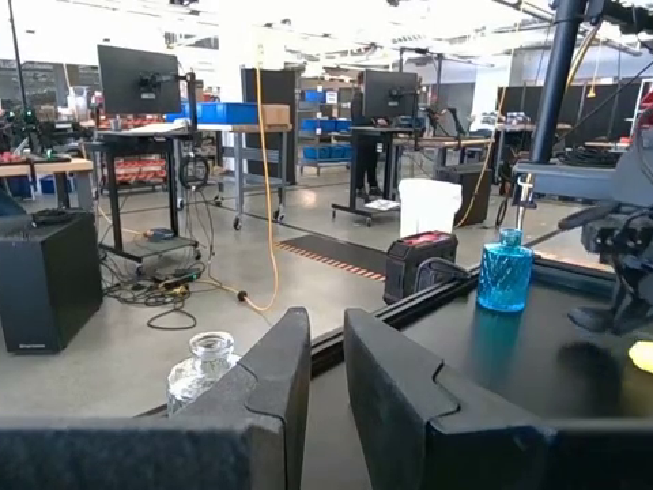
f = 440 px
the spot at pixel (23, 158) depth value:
2.22 m
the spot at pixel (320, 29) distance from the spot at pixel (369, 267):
3.65 m
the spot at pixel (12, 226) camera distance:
1.97 m
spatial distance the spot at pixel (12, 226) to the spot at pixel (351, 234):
2.69 m
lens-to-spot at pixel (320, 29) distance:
5.51 m
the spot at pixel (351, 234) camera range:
4.05 m
